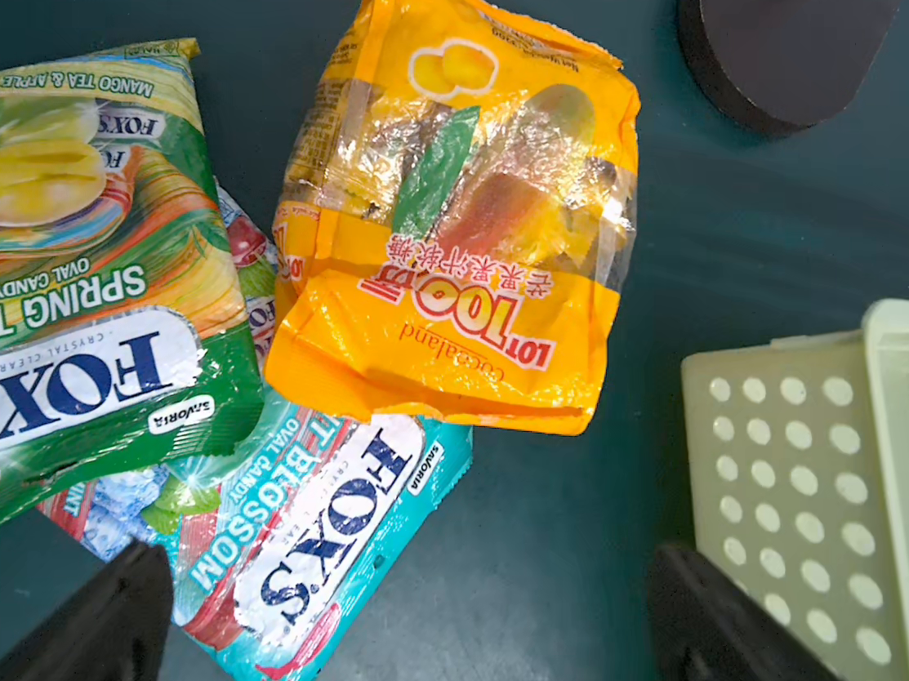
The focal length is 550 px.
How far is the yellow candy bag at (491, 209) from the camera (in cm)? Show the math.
Real span ≈ 14.4 cm
Edges: (289, 165), (633, 240)
Span in pixels = √((633 - 289)² + (240 - 165)²) = 352 px
Distance = focal length · real span / span in pixels = 550 · 14.4 / 352 = 22.5 cm
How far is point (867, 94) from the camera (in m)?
0.345
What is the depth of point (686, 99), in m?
0.312
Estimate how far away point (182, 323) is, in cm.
19.7
